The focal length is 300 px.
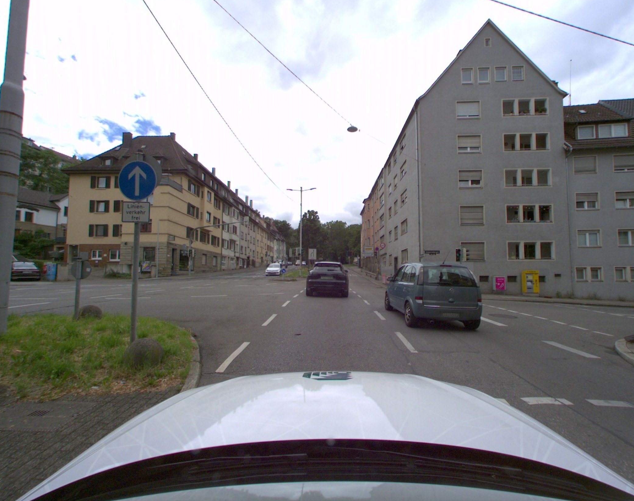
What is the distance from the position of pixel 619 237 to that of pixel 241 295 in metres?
26.2

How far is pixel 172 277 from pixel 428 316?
32066 mm

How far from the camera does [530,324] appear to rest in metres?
7.77

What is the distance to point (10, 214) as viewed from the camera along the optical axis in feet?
148

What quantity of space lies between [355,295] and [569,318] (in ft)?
27.2

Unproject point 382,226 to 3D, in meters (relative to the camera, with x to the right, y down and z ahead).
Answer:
(8.70, -3.12, 39.81)

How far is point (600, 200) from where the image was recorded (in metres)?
21.2

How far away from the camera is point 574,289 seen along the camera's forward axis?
2082 centimetres

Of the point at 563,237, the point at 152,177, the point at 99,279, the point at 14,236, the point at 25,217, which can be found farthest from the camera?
the point at 25,217

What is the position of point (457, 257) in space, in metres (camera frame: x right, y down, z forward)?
(9.10, 0.46, 19.11)

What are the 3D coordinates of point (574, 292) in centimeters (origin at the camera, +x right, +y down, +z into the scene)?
(1824, 299, 2068)

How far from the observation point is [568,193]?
21.4m

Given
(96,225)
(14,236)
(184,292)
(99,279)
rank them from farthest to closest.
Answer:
(14,236)
(96,225)
(99,279)
(184,292)

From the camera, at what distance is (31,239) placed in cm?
4333

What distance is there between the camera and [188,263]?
33191mm

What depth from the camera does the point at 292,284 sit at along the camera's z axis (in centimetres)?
2290

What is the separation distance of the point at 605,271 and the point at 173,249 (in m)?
40.2

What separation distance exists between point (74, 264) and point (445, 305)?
7965 millimetres

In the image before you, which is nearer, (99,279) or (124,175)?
(124,175)

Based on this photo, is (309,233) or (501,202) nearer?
(501,202)

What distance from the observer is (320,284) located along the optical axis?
12.8 m

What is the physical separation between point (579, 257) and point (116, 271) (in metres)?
40.5

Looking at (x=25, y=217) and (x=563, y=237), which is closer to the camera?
(x=563, y=237)
